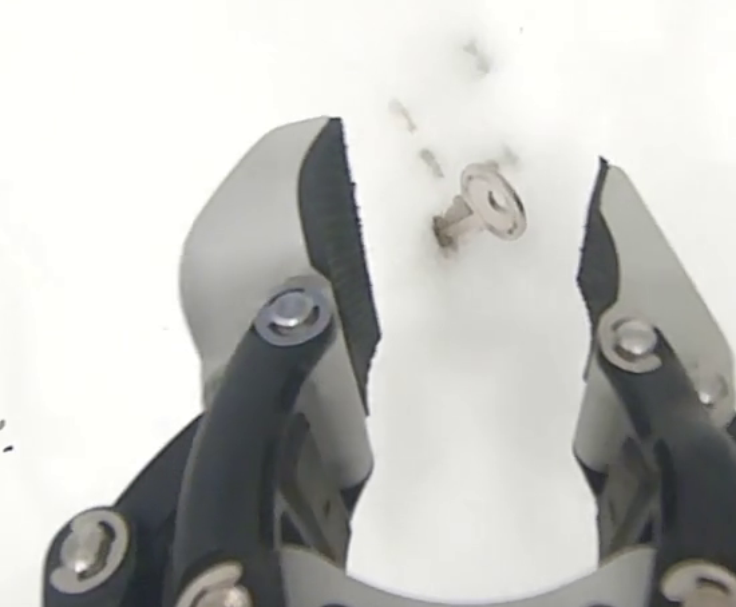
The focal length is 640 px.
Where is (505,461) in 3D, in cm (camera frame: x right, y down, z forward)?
(3.9, 4.5, 18.9)

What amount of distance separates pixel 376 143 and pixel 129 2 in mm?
79

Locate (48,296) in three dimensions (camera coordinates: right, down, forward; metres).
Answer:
(-0.092, -0.003, 0.205)

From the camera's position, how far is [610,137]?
0.515ft

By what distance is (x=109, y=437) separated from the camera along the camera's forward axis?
213 mm

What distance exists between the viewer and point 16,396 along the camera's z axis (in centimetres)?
21.6

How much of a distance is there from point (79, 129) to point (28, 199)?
0.03 m

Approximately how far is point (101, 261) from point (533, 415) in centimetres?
13.0

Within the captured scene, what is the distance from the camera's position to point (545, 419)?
18.3cm

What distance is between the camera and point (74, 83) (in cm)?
18.7

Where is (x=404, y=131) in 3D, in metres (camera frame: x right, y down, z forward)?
(0.009, -0.046, 0.169)

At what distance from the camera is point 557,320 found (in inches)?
6.86

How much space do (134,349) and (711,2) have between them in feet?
0.61

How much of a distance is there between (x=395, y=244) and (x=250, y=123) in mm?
52

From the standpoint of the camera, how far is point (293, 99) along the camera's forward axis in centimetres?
17.4

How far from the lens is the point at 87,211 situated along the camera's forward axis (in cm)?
19.5

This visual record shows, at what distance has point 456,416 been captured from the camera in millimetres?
188

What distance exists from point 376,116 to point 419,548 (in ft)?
0.41
